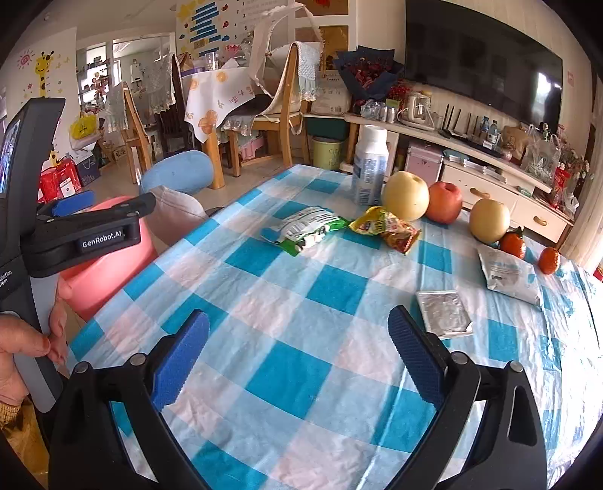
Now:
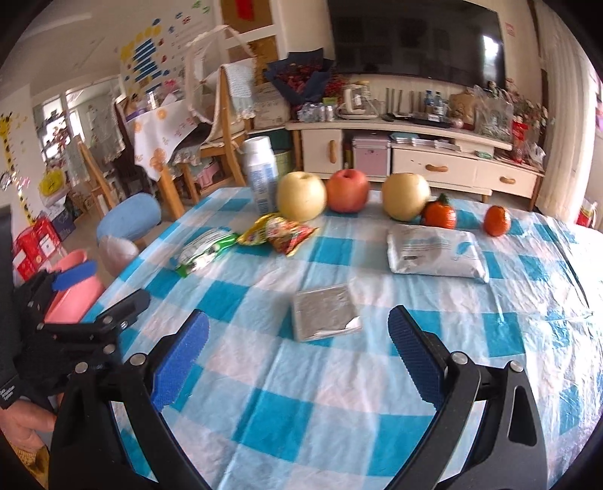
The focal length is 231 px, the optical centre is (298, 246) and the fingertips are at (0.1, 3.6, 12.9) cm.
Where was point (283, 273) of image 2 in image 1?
[398, 270]
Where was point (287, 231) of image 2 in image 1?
[404, 229]
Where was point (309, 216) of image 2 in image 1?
[412, 218]
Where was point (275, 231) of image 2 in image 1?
[394, 226]
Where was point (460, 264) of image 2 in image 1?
[529, 292]
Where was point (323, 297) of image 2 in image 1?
[442, 300]
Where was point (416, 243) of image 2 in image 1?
[500, 266]
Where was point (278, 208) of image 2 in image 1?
[381, 202]
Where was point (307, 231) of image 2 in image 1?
[415, 233]
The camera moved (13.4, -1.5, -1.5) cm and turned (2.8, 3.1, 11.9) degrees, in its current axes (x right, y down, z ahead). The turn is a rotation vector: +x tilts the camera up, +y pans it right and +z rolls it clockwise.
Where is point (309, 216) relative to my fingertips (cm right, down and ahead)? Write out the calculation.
Same point in image 1: (412, 218)
Lens distortion: too large to triangulate
Depth by eye ≈ 35.9 cm
Right of the camera = (x - centre x) · depth / focal length = (309 - 298) · 35.9 / 231 = 1.7 cm
Down from the camera = (y - centre y) · depth / focal length = (216 - 246) · 35.9 / 231 = -4.7 cm
Offset = (right, down, depth) - fingertips = (1.7, -4.7, 35.9) - (0.1, 3.6, 12.9) = (1.6, -8.3, 23.0) cm
Between the fingers? no
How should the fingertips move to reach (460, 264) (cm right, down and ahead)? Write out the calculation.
Same point in image 1: (529, 292)
Lens distortion: too large to triangulate
Depth by eye ≈ 22.8 cm
Right of the camera ≈ 19.6 cm
Down from the camera ≈ 2.3 cm
Offset = (right, down, depth) - fingertips = (19.6, 2.3, 22.8) - (0.1, 3.6, 12.9) = (19.5, -1.3, 9.9) cm
Between the fingers? no
